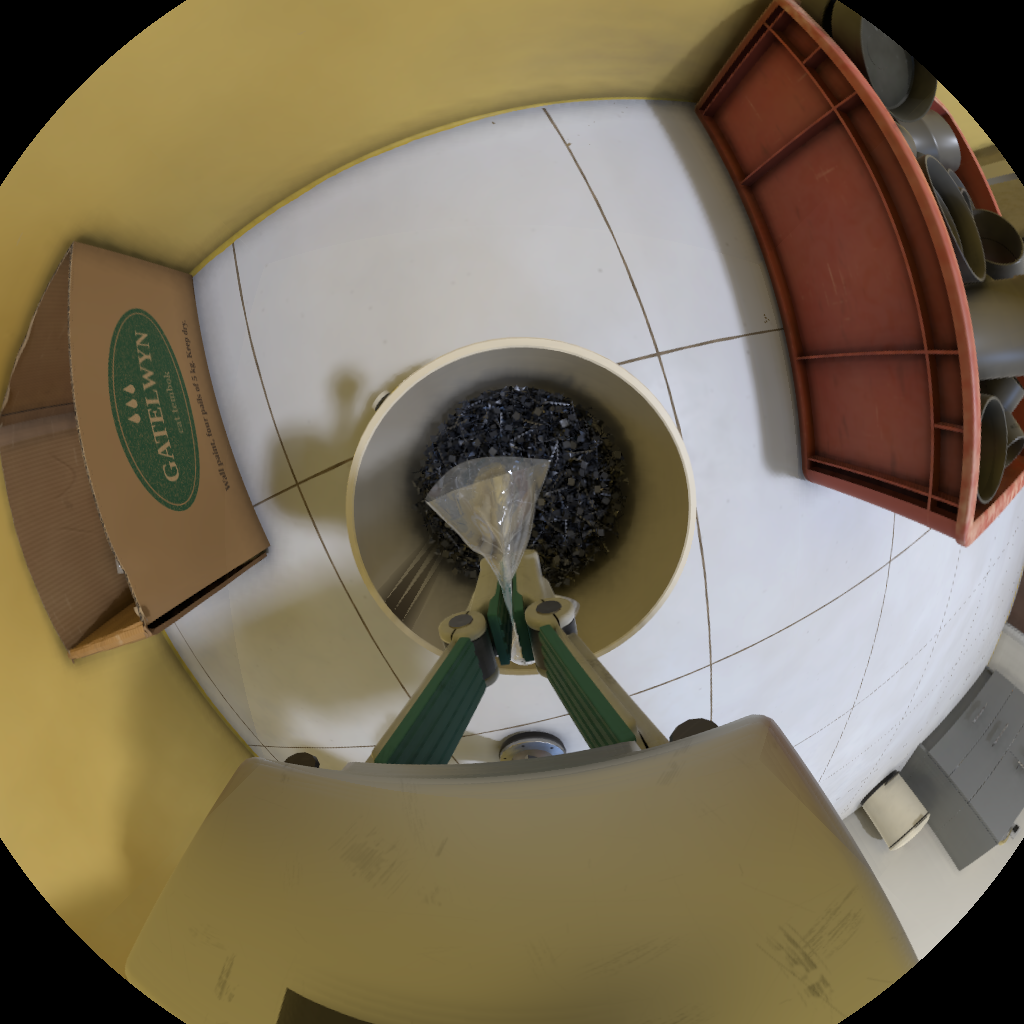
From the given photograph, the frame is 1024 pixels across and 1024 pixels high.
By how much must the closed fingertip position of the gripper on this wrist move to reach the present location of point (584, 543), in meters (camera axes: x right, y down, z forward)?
(0.057, -0.011, 0.118)

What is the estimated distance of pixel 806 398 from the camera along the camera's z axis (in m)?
0.31

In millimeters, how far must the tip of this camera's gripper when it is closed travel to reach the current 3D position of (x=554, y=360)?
127

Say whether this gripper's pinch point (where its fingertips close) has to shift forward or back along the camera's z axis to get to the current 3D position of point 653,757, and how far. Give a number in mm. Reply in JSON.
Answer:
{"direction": "back", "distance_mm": 128}

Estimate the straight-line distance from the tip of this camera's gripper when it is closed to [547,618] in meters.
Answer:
0.06

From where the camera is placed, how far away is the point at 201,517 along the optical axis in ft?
0.89

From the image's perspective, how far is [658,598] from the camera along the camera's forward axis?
0.697 ft

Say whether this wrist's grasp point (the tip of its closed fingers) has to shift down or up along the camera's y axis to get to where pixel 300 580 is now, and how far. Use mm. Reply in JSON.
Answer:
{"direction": "down", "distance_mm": 47}

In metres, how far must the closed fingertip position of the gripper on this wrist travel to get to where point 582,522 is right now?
0.13

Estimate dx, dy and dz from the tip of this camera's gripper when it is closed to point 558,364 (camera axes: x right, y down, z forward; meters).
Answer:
(0.027, -0.123, 0.035)

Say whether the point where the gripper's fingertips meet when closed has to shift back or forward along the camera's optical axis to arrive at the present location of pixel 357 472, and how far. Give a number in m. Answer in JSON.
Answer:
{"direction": "forward", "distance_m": 0.021}

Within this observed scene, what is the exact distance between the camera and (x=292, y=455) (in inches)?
13.54

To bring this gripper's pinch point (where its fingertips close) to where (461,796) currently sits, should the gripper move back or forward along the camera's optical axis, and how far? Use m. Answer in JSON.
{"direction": "back", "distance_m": 0.129}

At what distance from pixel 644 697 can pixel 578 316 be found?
18.53 inches

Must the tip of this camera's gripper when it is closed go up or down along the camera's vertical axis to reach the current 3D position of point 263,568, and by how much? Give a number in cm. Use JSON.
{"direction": "down", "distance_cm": 3.5}

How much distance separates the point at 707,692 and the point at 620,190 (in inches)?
25.39

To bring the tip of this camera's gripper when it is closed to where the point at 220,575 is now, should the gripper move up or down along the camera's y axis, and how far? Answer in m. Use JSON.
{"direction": "down", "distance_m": 0.028}

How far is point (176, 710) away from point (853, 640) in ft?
4.02

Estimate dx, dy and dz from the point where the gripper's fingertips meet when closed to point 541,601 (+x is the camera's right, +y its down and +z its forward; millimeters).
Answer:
(10, -4, -43)

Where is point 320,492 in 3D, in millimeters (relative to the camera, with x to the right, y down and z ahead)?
(-205, -21, 356)
